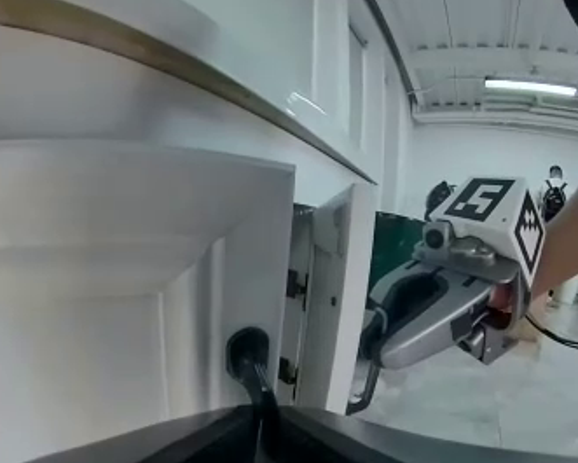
Q: Out of point x=348, y=53 and point x=458, y=133, which is closer in?
A: point x=348, y=53
Q: Tell me how far into the scene point x=470, y=152 sits, measured from the camera. (in meters)
A: 3.75 m
Q: What distance separates point x=470, y=152 from point x=102, y=58, in meters?
A: 4.79 m
Q: Relative to the camera, is point x=405, y=173 farther off than point x=334, y=53?
A: yes
Q: Depth to point x=234, y=131, please. (in meters)
A: 0.25 m
Q: How far does point x=458, y=133 sit from point x=405, y=173, in meters?
A: 1.29 m
Q: Can you estimate how far point x=334, y=53 is from point x=348, y=53, in meters?
A: 0.18 m
